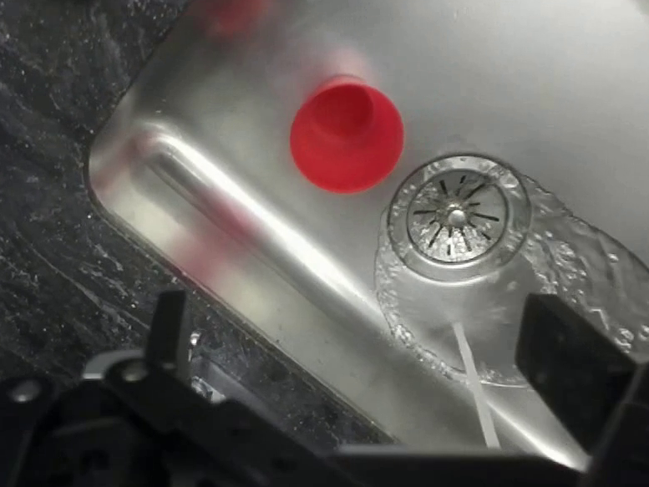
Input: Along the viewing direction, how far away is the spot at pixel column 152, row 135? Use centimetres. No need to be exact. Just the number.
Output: 47
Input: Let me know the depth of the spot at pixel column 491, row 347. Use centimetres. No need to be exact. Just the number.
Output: 58
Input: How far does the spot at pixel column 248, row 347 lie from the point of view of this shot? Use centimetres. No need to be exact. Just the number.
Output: 42
